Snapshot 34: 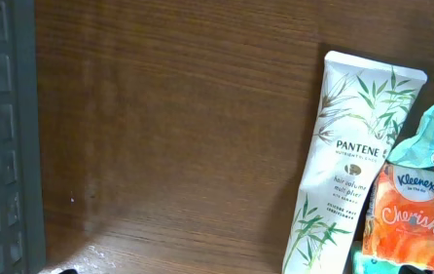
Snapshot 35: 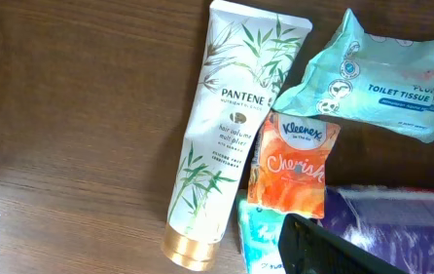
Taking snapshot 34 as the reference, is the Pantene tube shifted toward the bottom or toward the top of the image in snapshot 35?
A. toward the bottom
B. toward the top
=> B
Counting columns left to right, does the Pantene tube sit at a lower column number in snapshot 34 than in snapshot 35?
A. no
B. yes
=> A
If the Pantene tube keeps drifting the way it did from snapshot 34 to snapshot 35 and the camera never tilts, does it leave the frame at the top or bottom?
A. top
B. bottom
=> A
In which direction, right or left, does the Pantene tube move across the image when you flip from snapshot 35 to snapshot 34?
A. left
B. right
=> B
